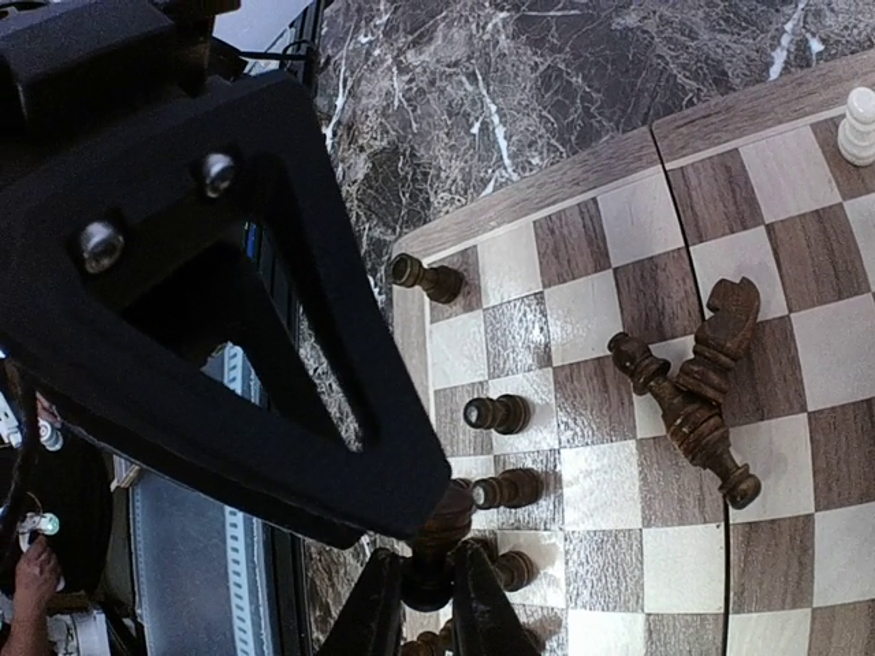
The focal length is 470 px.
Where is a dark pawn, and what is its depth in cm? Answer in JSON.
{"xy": [442, 283], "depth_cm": 20.3}
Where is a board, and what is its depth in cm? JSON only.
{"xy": [615, 239], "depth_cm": 16.1}
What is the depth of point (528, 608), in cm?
15.6
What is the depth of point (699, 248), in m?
0.14
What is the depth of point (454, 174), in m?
0.26
